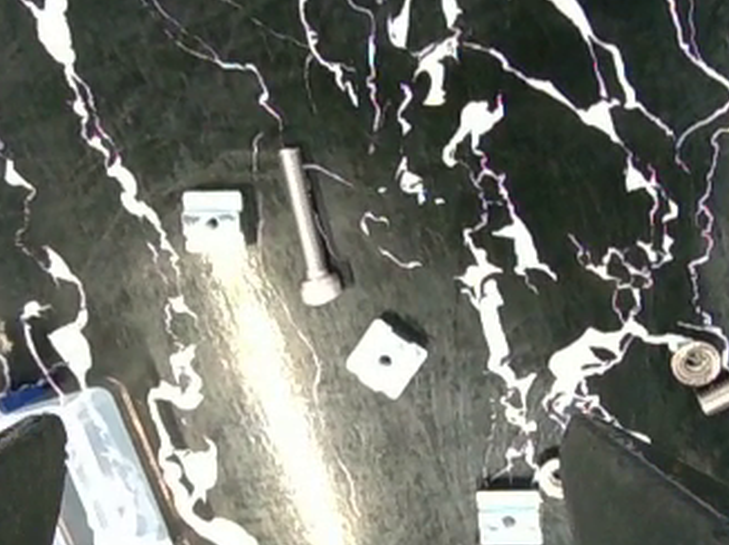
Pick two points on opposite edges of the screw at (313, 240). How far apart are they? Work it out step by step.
Real size ≈ 4.6 cm
Edges: (300, 155), (323, 303)
Apparent size = √((323 − 300)² + (303 − 155)²) = 150 px
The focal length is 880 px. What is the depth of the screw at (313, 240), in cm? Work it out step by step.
Distance = focal length × real size / apparent size = 880 × 4.6 / 150 = 27.0 cm
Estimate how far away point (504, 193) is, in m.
0.258
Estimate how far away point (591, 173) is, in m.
0.251
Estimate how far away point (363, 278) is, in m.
0.277
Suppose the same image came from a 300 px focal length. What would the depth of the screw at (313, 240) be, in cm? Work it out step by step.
Distance = focal length × real size / apparent size = 300 × 4.6 / 150 = 9.2 cm
